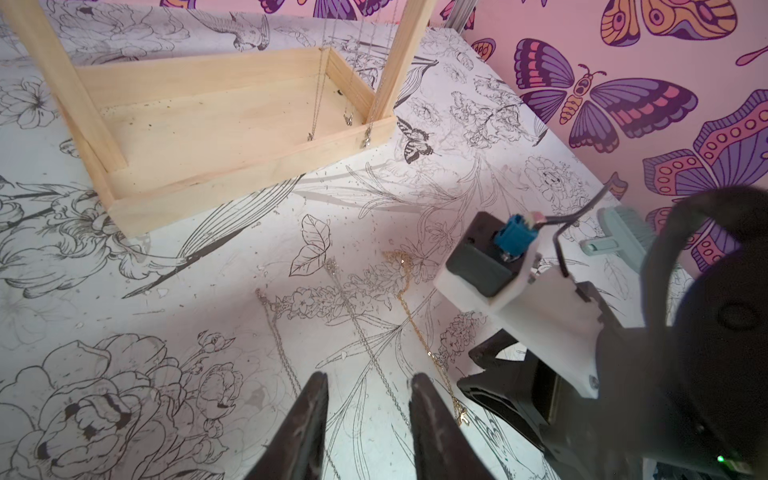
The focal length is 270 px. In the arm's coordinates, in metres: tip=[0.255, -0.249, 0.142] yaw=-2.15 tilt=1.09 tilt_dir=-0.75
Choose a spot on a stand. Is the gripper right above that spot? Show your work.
Stand: at (232, 121)
Spot straight below the gripper: (314, 410)
Gap right in the picture ≈ -0.125 m
Gap up in the picture ≈ 0.262 m
Picture right, in the arm's axes = (cos(yaw), sin(yaw)) = (cos(-2.15), sin(-2.15)) = (-0.547, -0.837)
Picture up, in the arm's axes = (-sin(yaw), cos(yaw)) = (0.837, -0.547)
Move = gap right · picture right + gap up · picture up = -0.125 · (-0.547, -0.837) + 0.262 · (0.837, -0.547) = (0.288, -0.039) m
New position = tip + move = (0.255, -0.249) + (0.288, -0.039) = (0.543, -0.288) m
Distance to move = √(0.288² + (-0.039)²) = 0.291 m
Lined up (within 0.02 m)? 0.291 ≥ 0.02, so no
